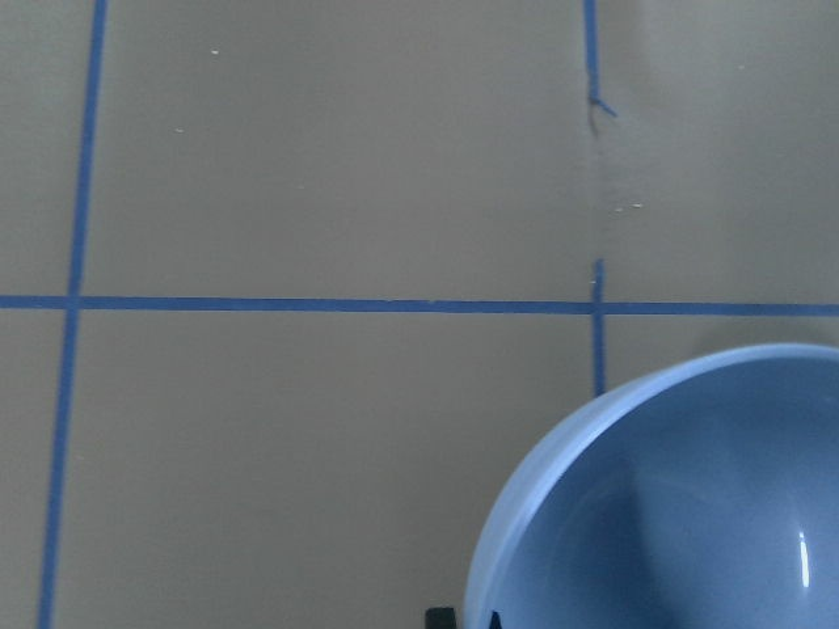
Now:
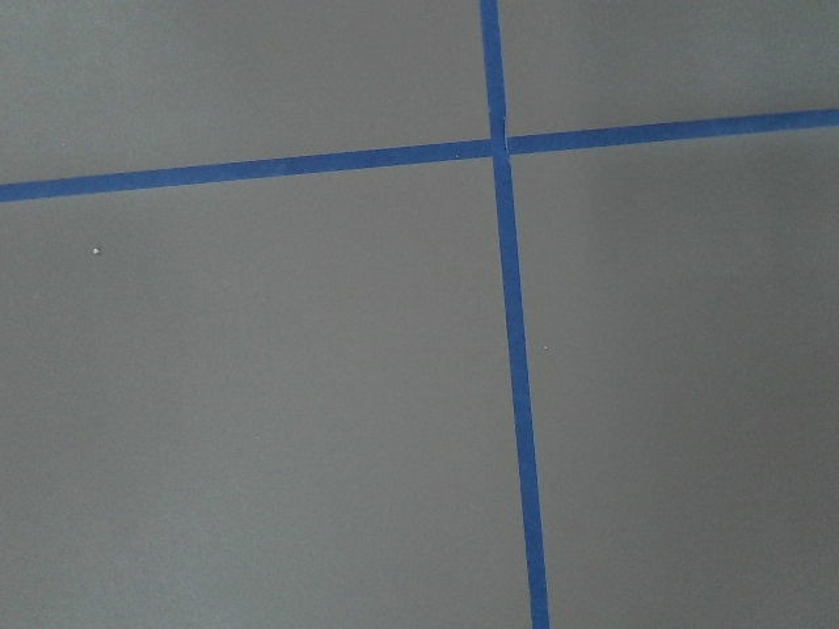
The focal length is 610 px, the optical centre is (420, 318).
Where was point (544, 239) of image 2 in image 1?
[102, 372]
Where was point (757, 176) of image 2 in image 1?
[264, 342]
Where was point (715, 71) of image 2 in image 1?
[243, 265]
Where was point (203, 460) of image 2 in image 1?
out of view
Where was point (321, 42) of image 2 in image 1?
out of view
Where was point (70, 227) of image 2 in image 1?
out of view
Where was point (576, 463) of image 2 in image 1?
[101, 547]
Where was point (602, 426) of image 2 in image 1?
[125, 519]
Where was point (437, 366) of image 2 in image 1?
[4, 461]
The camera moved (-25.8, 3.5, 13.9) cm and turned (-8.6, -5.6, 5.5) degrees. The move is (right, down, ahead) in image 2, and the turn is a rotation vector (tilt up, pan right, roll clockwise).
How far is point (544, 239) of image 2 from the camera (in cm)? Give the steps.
In image 1: (102, 372)
Lens distortion: small
Without the rotation = (102, 372) rotated by (8.6, 5.6, -5.5) degrees = (178, 306)
Parallax in x = 178 - 544 = -366 px
Pixels from centre = 178 - 420 = -242 px
Depth = (focal length * move right - pixels from centre * move ahead) / parallax = (610 * (-25.8) - (-242) * 13.9) / (-366) = (-15738 - (-3363.8)) / (-366) = -12374.2 / (-366) = 33.8 cm
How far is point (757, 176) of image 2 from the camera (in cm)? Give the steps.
In image 1: (264, 342)
Lens distortion: small
Without the rotation = (264, 342) rotated by (8.6, 5.6, -5.5) degrees = (324, 262)
Parallax in x = 324 - 757 = -433 px
Pixels from centre = 324 - 420 = -96 px
Depth = (focal length * move right - pixels from centre * move ahead) / parallax = (610 * (-25.8) - (-96) * 13.9) / (-433) = (-15738 - (-1334.4)) / (-433) = -14403.6 / (-433) = 33.3 cm
